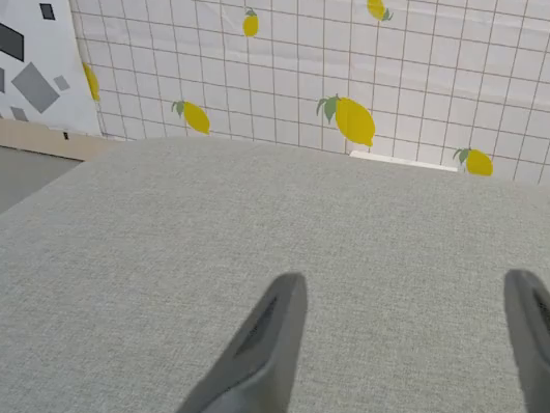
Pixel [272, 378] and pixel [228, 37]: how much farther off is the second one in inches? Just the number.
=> 37.0
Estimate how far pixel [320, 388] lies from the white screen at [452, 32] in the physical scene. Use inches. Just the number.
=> 30.8
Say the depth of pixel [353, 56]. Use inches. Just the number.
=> 37.2
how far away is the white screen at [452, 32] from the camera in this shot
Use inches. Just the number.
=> 33.8
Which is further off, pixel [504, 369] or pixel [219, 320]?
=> pixel [219, 320]
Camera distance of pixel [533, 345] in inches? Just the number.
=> 3.0
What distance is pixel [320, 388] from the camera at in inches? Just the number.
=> 9.7
